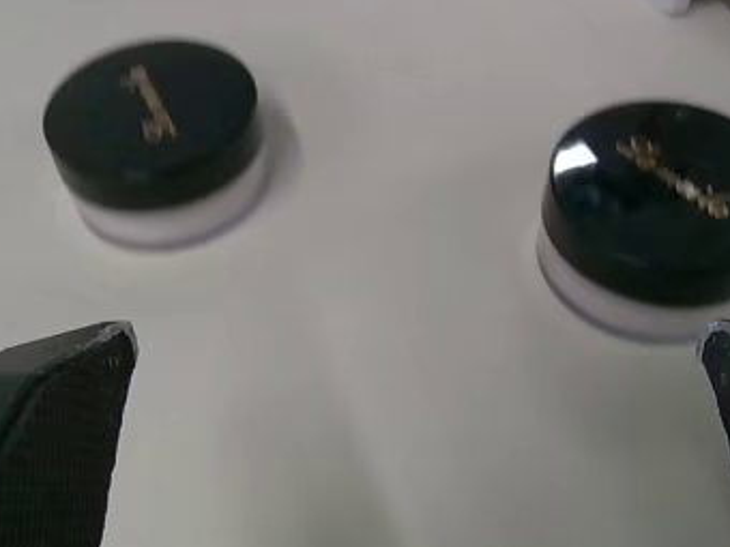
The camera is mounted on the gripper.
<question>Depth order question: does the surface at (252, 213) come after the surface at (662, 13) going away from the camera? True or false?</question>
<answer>False.</answer>
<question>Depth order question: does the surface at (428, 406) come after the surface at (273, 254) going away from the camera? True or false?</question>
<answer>False.</answer>
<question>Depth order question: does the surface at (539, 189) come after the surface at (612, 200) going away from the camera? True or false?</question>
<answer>True.</answer>
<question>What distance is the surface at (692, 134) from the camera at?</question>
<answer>18.3cm.</answer>
